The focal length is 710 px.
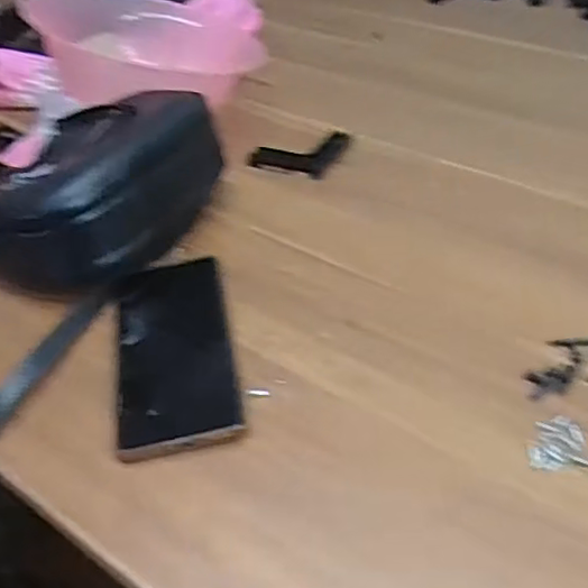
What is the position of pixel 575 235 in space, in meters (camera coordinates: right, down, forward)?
(0.214, -0.045, 0.537)

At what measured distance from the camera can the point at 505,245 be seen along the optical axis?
53.4 centimetres

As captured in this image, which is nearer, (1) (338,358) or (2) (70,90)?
(1) (338,358)

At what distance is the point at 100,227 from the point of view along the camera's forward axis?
0.499 metres

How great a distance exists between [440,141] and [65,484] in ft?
1.446

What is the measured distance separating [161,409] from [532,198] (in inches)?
18.73

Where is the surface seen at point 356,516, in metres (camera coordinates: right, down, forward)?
(0.032, 0.116, 0.366)

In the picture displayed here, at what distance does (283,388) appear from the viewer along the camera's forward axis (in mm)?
431

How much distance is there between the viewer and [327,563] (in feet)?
1.139

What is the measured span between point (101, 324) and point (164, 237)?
90 mm

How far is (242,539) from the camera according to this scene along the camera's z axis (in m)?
0.358

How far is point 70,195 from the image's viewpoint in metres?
0.488

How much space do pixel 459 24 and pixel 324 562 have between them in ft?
2.245

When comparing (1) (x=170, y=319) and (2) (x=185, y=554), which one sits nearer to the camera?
(2) (x=185, y=554)

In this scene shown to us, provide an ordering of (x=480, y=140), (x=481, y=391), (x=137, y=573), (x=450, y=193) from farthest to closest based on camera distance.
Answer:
(x=480, y=140) → (x=450, y=193) → (x=481, y=391) → (x=137, y=573)

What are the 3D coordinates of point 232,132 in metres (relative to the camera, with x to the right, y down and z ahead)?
(-0.056, -0.149, 0.663)

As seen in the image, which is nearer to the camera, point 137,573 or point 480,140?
point 137,573

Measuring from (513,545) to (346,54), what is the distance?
0.623 metres

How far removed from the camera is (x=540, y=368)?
1.394ft

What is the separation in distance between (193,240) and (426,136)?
0.815 feet

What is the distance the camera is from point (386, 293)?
489mm

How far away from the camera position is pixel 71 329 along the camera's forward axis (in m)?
0.479

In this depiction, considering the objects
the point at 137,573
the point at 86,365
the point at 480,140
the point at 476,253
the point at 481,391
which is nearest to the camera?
the point at 137,573
